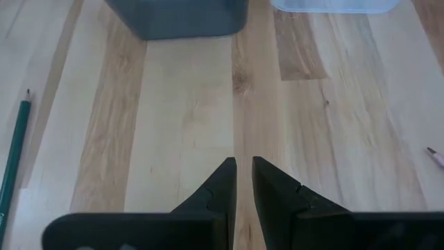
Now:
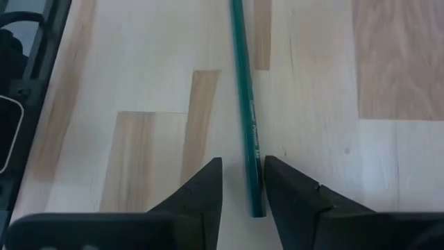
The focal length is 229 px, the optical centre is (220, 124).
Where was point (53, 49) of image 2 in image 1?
out of view
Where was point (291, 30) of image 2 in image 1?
[48, 162]
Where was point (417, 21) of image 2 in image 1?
[113, 157]
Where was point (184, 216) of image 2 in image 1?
on the gripper
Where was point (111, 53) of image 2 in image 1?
out of view
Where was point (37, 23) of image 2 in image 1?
out of view
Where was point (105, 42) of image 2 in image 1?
out of view
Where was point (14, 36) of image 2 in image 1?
out of view
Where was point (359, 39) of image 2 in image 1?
[82, 168]
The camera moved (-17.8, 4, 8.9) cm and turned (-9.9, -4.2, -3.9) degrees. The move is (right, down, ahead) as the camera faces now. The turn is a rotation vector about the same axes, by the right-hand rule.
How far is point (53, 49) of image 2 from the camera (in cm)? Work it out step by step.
In image 1: out of view, so can't triangulate
Depth by eye ≈ 15.5 cm
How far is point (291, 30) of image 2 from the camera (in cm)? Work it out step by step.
In image 1: (48, 162)
Lens distortion: small
Corrected for the turn = (48, 162) rotated by (9.9, 4.2, 3.9) degrees = (74, 111)
Parallax in x = 74 - 291 = -217 px
Pixels from centre = 74 - 220 = -146 px
Depth = (focal length · move right - pixels from centre · move ahead) / parallax = (229 · (-17.8) - (-146) · 8.9) / (-217) = (-4076.2 - (-1299.4)) / (-217) = -2776.8 / (-217) = 12.8 cm
